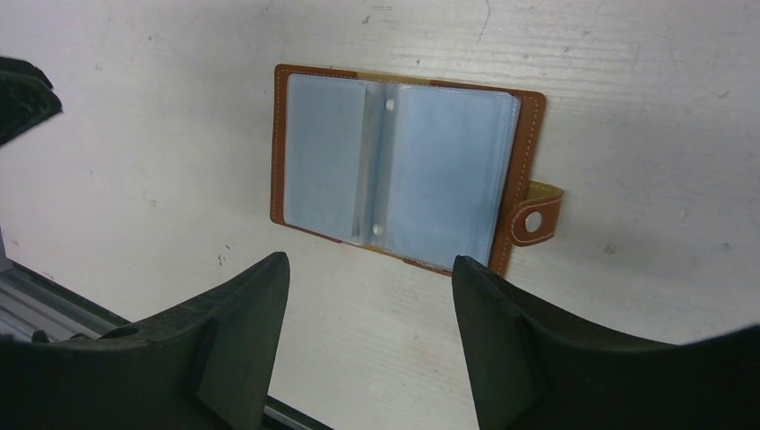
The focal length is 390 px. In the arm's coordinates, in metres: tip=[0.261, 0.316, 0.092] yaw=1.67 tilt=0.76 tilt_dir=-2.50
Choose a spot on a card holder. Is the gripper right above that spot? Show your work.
Card holder: pixel (402, 151)
Going straight down, the gripper lands at: (430, 218)
Offset right in the picture ≈ -0.018 m
Offset up in the picture ≈ 0.035 m
Picture right, in the arm's axes = (cos(yaw), sin(yaw)) = (cos(1.67), sin(1.67)) = (-0.099, 0.995)
Picture up, in the arm's axes = (-sin(yaw), cos(yaw)) = (-0.995, -0.099)
Move = offset right * picture right + offset up * picture up = -0.018 * (-0.099, 0.995) + 0.035 * (-0.995, -0.099) = (-0.033, -0.021) m
New position = tip + move = (0.261, 0.316) + (-0.033, -0.021) = (0.228, 0.295) m
Distance to move = sqrt((-0.033)^2 + (-0.021)^2) = 0.039 m
Lined up (within 0.02 m)? 0.039 >= 0.02, so no
